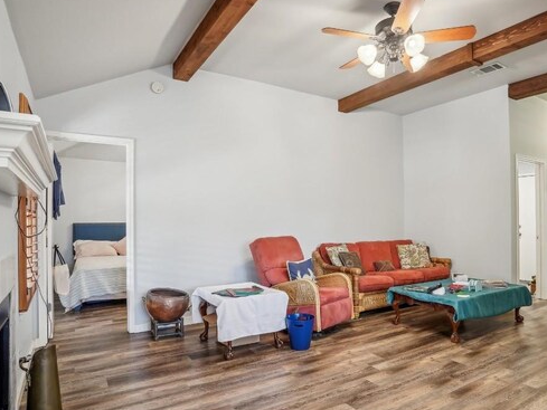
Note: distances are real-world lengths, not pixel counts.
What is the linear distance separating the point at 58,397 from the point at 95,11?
8.22 ft

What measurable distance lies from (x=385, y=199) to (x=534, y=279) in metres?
2.54

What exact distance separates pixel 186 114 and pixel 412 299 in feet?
10.9

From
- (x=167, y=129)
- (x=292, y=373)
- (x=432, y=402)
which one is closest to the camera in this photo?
(x=432, y=402)

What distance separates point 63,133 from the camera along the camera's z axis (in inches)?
158

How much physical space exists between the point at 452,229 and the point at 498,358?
8.91 feet

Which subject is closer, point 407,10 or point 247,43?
point 407,10

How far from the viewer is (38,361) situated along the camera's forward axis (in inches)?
92.9

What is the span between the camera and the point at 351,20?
341cm

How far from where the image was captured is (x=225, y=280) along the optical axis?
4709 millimetres

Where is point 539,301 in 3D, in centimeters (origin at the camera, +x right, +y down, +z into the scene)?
(384, 139, 518)

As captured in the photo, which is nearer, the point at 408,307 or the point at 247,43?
the point at 247,43

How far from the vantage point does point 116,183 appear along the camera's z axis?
7.79 metres

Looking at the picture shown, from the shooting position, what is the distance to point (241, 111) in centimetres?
493

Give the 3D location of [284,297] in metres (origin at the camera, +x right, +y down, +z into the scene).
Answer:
(0.11, 0.87, 3.57)

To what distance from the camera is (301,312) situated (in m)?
3.77

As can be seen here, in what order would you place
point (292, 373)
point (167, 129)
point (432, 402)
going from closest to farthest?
point (432, 402) < point (292, 373) < point (167, 129)

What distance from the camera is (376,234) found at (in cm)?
600

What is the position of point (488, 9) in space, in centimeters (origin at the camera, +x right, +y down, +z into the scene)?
(183, -167, 315)

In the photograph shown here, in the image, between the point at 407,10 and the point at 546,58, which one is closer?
the point at 407,10

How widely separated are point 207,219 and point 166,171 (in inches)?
28.4

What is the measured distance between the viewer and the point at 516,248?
491 cm

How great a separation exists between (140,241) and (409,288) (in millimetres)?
3030
